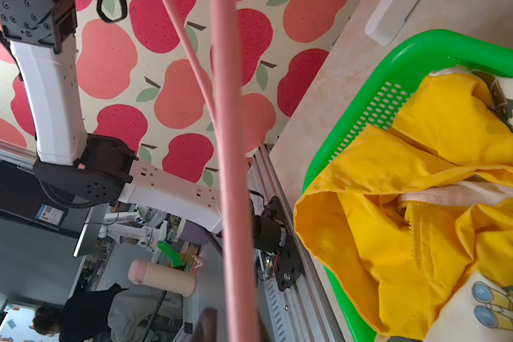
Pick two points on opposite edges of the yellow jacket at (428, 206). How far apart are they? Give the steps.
Physical size ≈ 18.9 cm
Edges: (365, 128), (483, 274)
Size in the image = √((483 - 365)² + (274 - 128)²) = 188 px
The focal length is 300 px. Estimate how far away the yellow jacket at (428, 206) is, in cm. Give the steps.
Depth = focal length · physical size / size in the image = 300 · 18.9 / 188 = 30.2 cm
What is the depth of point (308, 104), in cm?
71.9
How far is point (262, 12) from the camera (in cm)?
71.3
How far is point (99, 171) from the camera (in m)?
0.443
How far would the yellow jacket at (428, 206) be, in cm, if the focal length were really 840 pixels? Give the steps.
Depth = focal length · physical size / size in the image = 840 · 18.9 / 188 = 84.4 cm
